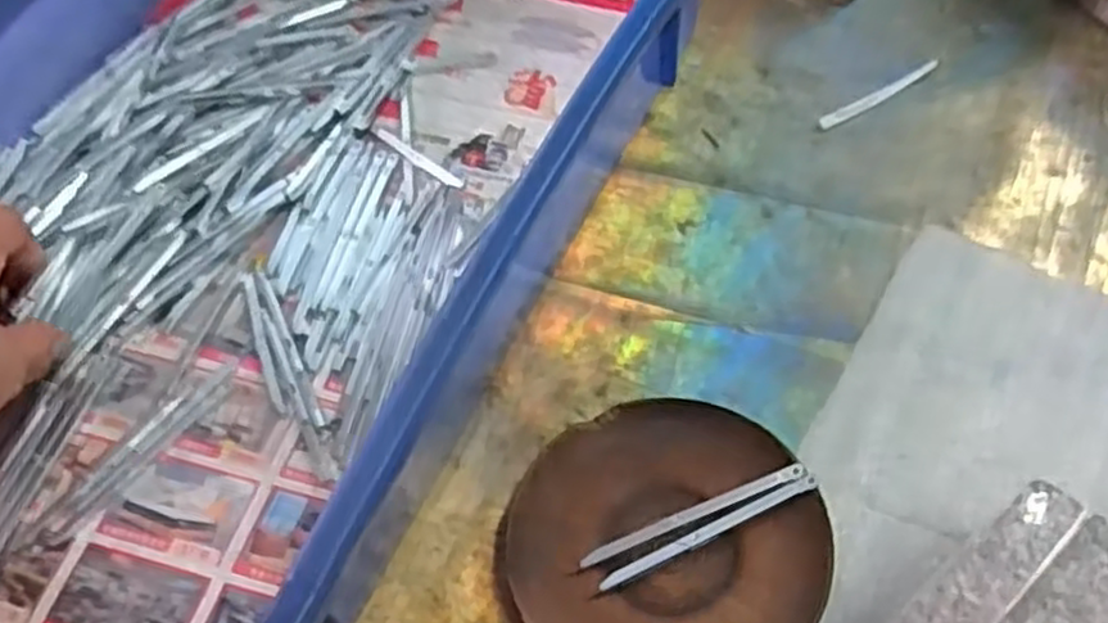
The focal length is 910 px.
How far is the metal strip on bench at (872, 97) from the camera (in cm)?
44.5
